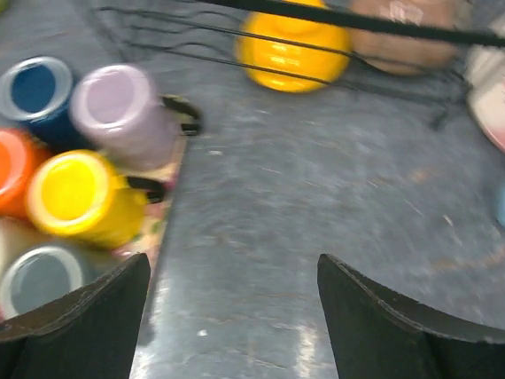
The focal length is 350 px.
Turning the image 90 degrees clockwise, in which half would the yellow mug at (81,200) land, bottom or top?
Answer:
top
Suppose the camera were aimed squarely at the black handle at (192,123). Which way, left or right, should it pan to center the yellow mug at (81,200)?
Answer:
left
